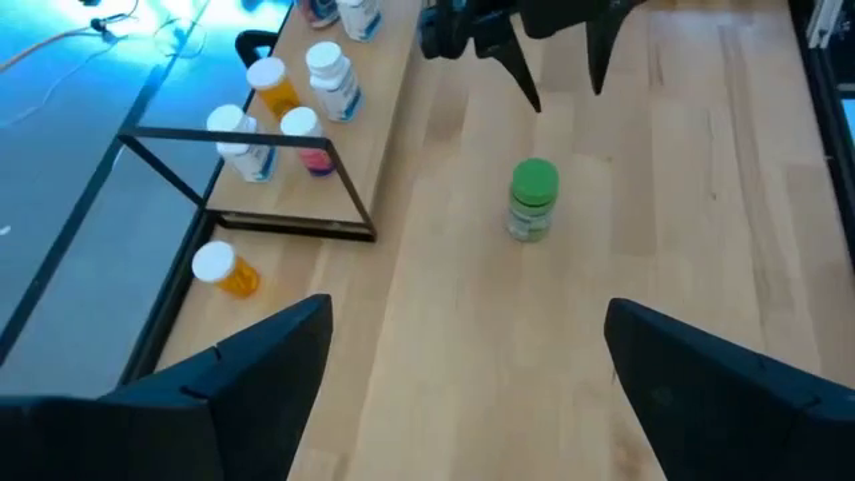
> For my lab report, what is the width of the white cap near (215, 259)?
4.5 cm.
